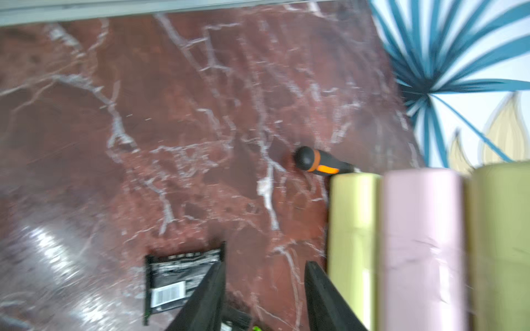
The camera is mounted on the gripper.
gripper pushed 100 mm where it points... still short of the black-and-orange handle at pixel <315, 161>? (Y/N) Y
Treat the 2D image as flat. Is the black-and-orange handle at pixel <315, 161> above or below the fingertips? above
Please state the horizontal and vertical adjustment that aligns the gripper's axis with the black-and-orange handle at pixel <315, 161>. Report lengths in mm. right: 70, down: 23
